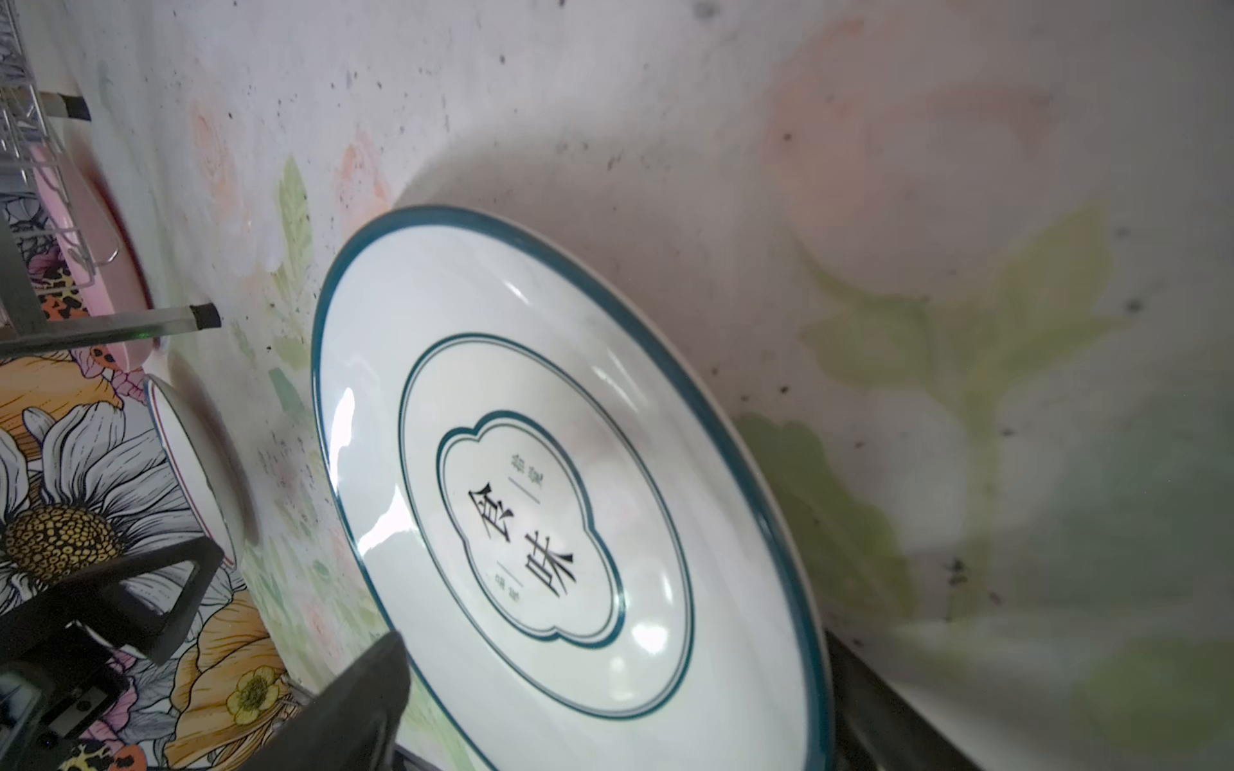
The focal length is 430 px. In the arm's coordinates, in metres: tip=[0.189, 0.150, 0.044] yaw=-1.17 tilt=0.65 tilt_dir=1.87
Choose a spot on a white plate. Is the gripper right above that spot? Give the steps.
White plate: pixel (580, 568)
Going straight down, the gripper lands at: (653, 588)
Offset right in the picture ≈ -0.025 m
Offset up in the picture ≈ -0.009 m (measured parallel to the ground, though from here the point appears above the landing spot)
Picture right, in the arm's axes = (cos(yaw), sin(yaw)) = (cos(-1.17), sin(-1.17)) = (0.390, -0.921)
Picture up, in the arm's axes = (-sin(yaw), cos(yaw)) = (0.921, 0.390)
Move = offset right × picture right + offset up × picture up = -0.025 × (0.390, -0.921) + (-0.009) × (0.921, 0.390) = (-0.018, 0.020) m
New position = tip + move = (0.189, 0.150) + (-0.018, 0.020) = (0.171, 0.170) m
Length of the move = √((-0.018)² + 0.020²) = 0.027 m
Lined up (within 0.02 m)? 0.027 ≥ 0.02, so no
